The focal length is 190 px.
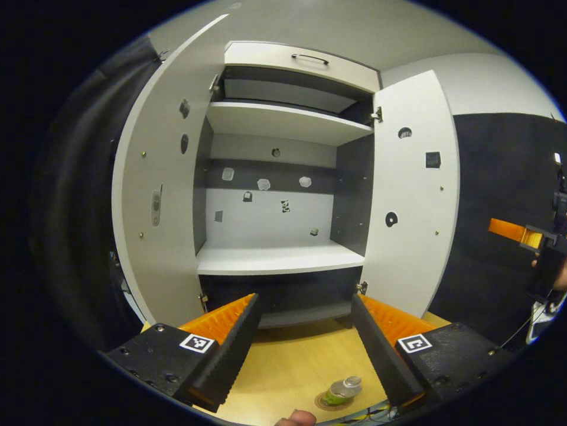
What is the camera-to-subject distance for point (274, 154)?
2.198 ft

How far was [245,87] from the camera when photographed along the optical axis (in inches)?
20.28

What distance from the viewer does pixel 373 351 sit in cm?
7.0

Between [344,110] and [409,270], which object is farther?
[344,110]

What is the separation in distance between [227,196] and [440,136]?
65.5 centimetres

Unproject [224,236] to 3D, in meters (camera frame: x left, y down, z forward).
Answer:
(0.216, 0.095, 0.662)

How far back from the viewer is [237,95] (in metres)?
0.574

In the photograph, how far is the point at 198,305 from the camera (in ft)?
1.132

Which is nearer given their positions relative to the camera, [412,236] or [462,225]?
[412,236]

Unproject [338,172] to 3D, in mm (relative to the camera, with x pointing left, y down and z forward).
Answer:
(-212, -183, 706)

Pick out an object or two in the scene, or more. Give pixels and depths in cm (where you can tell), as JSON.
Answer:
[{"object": "closed drawer", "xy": [302, 62]}, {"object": "small green bottle", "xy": [344, 389]}, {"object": "open cabinet", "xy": [279, 261], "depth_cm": 48.2}]

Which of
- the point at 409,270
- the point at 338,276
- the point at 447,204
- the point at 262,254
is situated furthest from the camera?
the point at 338,276

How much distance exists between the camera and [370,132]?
0.488 metres

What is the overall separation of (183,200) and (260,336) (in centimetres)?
52.7

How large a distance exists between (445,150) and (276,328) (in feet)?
2.474

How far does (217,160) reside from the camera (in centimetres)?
62.2

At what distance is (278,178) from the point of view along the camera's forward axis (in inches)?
26.83

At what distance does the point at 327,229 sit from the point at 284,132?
1.508ft
